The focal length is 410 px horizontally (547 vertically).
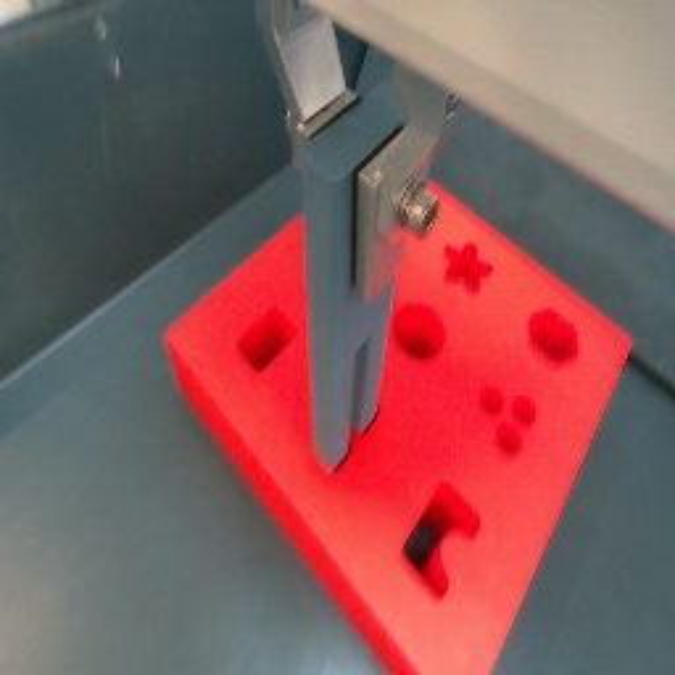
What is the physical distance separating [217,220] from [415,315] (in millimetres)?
204

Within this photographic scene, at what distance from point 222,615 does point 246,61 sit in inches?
12.72

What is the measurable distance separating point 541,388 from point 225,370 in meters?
0.201

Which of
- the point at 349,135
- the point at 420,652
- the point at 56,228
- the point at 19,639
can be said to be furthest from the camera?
the point at 56,228

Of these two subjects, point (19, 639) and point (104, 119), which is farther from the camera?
point (104, 119)

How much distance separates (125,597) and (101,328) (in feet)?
0.520

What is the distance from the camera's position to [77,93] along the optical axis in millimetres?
275

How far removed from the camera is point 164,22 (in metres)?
0.299

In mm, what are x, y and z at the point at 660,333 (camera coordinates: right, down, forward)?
(265, -2, 327)

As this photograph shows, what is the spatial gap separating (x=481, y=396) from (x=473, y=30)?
0.217m

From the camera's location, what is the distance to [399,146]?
11.4 cm

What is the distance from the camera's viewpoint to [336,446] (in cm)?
21.1

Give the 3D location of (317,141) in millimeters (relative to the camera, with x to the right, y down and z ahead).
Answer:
(-4, -43, 120)

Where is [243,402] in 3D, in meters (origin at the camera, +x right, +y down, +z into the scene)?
(-0.051, 0.029, 0.245)

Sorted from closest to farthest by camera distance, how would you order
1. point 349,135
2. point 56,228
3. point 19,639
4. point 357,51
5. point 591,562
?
point 349,135, point 19,639, point 591,562, point 56,228, point 357,51

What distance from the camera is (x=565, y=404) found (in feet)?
0.851

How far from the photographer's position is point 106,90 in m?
0.287

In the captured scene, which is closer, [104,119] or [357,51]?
[104,119]

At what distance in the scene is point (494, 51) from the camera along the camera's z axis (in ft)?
0.228

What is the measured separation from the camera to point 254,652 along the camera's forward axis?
23.0 cm

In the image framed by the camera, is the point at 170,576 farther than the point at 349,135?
Yes

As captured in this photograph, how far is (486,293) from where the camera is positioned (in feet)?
0.978

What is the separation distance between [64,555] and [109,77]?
238mm
